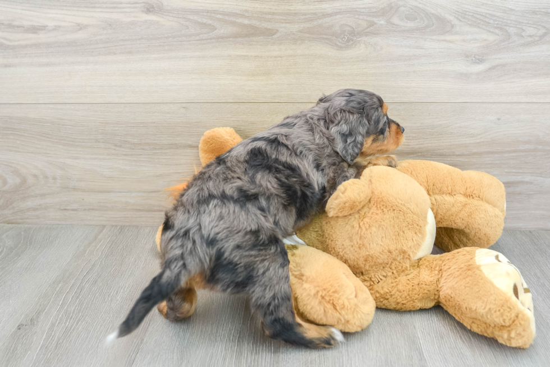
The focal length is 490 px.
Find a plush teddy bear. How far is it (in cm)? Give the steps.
Location: (404, 248)
Opposite edges: (174, 189), (527, 287)
Apparent size = √((527 - 174)² + (287 - 189)²) = 366 px
Physical size ≈ 42.0 cm
Distance = focal length × physical size / apparent size = 490 × 42.0 / 366 = 56.2 cm
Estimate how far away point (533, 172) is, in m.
0.703
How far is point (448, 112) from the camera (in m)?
0.676
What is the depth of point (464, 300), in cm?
53.4
